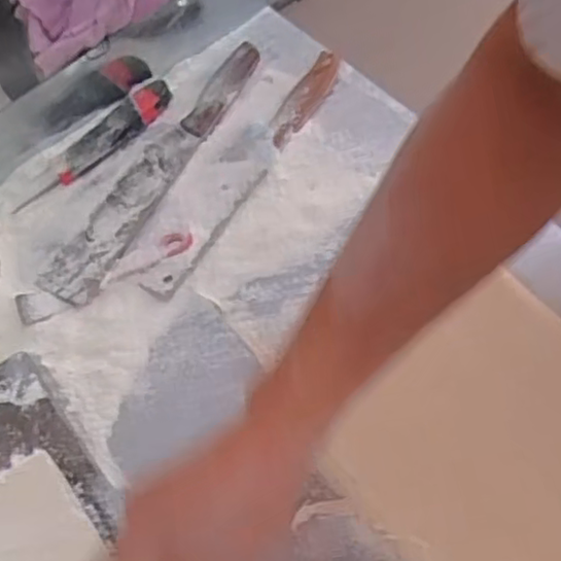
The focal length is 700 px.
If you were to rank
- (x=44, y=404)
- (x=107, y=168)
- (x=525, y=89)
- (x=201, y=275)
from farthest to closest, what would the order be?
(x=107, y=168)
(x=201, y=275)
(x=44, y=404)
(x=525, y=89)

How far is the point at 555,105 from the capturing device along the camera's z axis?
366mm

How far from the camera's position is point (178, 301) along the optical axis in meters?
0.613

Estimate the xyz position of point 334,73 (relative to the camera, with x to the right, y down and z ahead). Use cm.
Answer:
(5.1, -20.6, 71.3)

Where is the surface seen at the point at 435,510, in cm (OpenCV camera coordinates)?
(12.7, 19.1, 58.4)

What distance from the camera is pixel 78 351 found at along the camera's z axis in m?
0.594

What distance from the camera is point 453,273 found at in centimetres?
38.5

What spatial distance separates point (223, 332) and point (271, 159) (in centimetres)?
17.8

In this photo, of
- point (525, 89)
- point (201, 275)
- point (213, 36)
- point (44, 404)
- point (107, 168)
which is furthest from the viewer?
point (213, 36)

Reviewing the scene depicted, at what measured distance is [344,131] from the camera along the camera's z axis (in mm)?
696

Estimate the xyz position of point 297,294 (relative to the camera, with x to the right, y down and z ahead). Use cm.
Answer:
(1.4, 1.3, 61.9)

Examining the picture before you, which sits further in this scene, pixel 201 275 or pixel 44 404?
pixel 201 275

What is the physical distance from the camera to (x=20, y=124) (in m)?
0.678

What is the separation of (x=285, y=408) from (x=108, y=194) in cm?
38.0

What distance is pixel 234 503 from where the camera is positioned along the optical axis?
14.95 inches

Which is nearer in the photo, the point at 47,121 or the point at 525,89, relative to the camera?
the point at 525,89

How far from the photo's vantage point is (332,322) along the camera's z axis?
1.247 feet

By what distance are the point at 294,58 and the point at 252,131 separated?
12.5 centimetres

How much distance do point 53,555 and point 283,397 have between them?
9.30 inches

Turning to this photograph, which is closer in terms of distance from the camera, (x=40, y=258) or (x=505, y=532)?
(x=505, y=532)

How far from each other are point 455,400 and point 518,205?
25.4 cm

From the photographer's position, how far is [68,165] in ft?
2.219

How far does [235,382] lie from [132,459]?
0.347 feet
